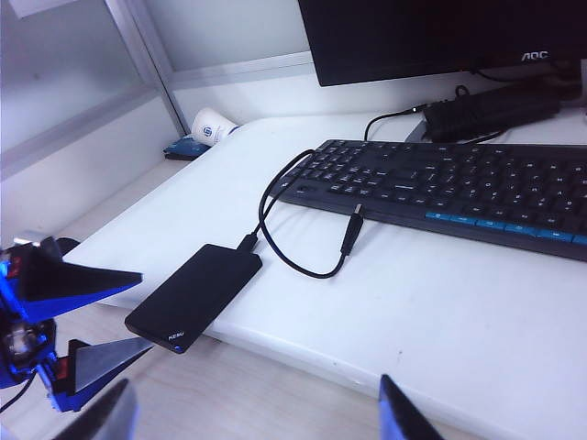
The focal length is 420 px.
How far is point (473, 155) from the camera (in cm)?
43.1
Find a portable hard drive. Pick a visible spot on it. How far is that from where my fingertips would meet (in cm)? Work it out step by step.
Where the fingertips would meet: at (259, 381), depth ≈ 9.6 cm
Portable hard drive: at (174, 315), depth ≈ 37.1 cm
Ahead = object depth - fingertip depth = 37.1 - 9.6 = 27.5 cm
Right of the fingertips ≈ -10.1 cm
Down from the fingertips ≈ 4.9 cm
Total distance = √(ahead² + right² + down²) = √(27.5² + (-10.1)² + 4.9²) = 29.7 cm
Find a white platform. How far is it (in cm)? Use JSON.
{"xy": [475, 325], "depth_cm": 29.3}
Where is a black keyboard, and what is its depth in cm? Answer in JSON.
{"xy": [516, 196], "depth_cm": 35.8}
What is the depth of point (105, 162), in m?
0.806
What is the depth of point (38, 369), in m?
0.312
